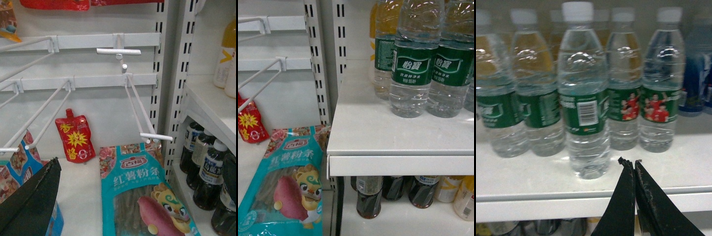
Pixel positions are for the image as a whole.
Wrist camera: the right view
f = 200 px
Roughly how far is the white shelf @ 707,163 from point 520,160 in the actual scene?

roughly 31 centimeters

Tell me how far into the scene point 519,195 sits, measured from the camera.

roughly 28 centimeters

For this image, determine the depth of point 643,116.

roughly 32 centimeters

